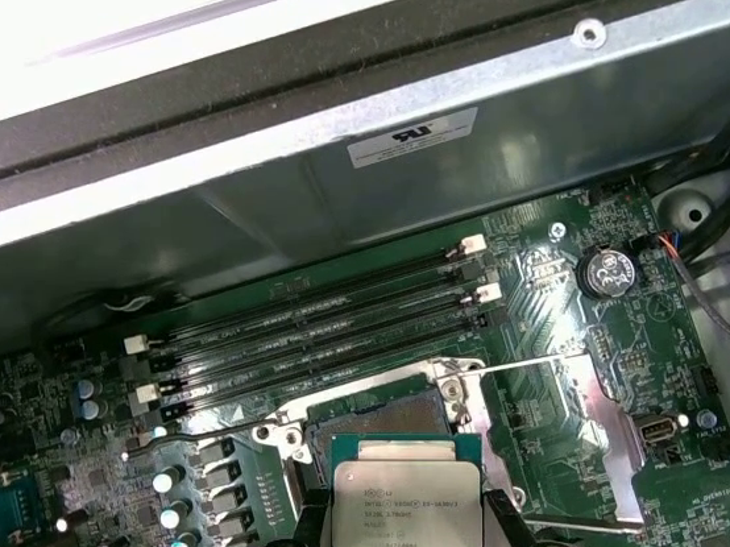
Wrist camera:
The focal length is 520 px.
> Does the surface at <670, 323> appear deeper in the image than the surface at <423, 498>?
Yes.
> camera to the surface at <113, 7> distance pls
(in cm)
27.0 centimetres.
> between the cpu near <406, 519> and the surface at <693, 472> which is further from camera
The surface at <693, 472>.
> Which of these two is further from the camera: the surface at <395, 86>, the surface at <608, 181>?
The surface at <608, 181>.
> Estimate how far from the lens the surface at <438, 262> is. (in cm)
22.4 centimetres.
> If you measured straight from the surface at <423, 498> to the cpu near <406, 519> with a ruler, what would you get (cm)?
0.8 centimetres.
